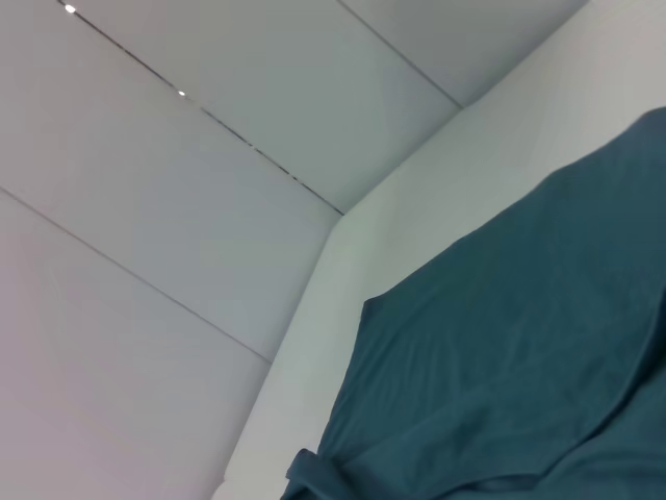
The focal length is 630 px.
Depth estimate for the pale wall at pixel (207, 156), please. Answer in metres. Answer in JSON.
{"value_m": 1.207}
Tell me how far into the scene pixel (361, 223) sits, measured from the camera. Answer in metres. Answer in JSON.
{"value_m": 1.153}
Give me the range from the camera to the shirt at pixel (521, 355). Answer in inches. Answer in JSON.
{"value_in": 19.5}
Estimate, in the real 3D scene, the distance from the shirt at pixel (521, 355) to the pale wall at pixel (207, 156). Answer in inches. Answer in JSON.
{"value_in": 33.7}
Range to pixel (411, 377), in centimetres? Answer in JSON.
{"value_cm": 62.9}
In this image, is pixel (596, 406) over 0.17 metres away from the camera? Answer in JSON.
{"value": true}
